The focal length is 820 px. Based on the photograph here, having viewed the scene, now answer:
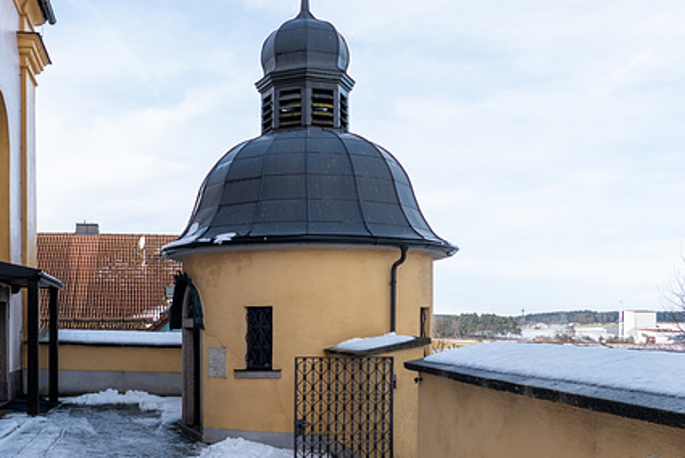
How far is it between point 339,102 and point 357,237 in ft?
14.1

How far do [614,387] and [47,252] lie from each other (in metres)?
30.9

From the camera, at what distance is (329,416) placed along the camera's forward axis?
1282 centimetres

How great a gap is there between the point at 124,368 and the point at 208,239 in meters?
8.70

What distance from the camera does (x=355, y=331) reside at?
13403mm

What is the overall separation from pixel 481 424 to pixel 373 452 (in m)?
6.62

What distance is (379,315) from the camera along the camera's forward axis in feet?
44.5

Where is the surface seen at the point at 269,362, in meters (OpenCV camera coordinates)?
(-1.19, 2.18, 13.34)

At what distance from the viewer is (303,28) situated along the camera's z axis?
16.3m

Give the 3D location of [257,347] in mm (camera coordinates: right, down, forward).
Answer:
(-1410, 1948, 13376)

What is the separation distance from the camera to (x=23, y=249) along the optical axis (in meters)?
19.4

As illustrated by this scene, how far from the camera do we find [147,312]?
29.6m

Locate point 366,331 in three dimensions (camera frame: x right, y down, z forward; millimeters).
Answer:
(387, 1680, 13497)

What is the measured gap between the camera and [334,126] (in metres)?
16.2

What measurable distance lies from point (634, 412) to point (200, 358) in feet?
36.8

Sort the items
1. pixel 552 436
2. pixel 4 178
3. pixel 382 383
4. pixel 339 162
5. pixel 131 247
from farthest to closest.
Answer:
pixel 131 247, pixel 4 178, pixel 339 162, pixel 382 383, pixel 552 436

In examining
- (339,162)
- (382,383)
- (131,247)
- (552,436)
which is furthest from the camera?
(131,247)

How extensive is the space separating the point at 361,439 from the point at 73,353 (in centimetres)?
1106

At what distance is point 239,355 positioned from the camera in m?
13.4

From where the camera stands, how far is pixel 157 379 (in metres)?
20.7

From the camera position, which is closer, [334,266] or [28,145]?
[334,266]

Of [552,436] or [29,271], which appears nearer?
[552,436]

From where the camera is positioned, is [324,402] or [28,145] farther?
[28,145]
